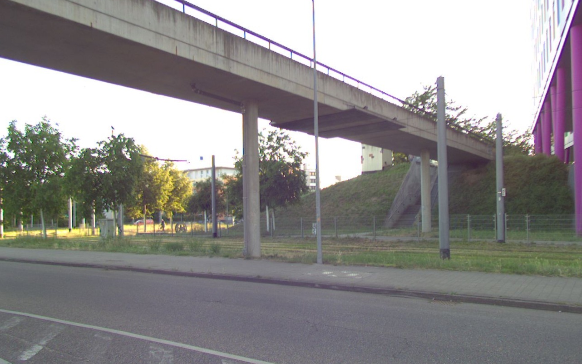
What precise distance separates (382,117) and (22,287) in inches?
652

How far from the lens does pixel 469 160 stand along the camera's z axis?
39572 millimetres

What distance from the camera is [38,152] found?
25859 mm

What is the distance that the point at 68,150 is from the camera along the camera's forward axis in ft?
90.5

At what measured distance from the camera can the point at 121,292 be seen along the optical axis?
31.3 feet

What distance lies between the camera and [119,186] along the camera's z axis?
23141 mm

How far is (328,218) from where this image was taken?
41.2 meters

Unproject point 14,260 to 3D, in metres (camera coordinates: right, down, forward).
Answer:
(-11.26, 3.07, 17.59)

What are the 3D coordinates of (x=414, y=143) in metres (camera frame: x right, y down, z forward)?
(7.78, -2.30, 29.53)

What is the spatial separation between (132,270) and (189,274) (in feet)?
7.98

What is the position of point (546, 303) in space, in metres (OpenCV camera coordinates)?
(4.44, 2.08, 8.09)

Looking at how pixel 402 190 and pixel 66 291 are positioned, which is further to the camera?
pixel 402 190

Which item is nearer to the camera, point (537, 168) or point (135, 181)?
point (135, 181)

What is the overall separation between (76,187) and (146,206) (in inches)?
1344

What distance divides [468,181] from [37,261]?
32566 mm

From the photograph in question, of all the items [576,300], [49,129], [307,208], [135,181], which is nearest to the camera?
[576,300]

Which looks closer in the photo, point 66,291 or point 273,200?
point 66,291

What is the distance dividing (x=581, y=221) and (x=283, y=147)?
19162 mm

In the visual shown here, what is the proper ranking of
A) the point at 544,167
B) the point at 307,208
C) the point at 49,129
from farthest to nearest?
the point at 307,208 > the point at 544,167 > the point at 49,129

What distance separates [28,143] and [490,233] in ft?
92.4

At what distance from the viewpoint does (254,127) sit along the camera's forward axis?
1743cm

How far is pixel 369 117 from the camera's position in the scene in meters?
21.2

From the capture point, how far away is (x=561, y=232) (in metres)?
27.4
